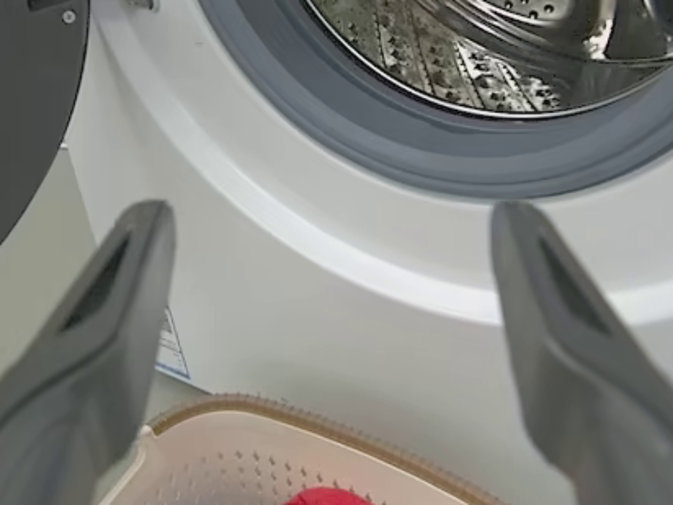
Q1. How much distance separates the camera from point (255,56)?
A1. ~50.8 cm

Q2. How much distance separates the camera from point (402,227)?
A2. ~52.5 cm

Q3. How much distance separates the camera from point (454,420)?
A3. ~59.0 cm

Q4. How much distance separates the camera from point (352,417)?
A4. ~65.0 cm

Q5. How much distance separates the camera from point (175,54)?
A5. ~53.7 cm

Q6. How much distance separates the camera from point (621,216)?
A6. ~44.2 cm

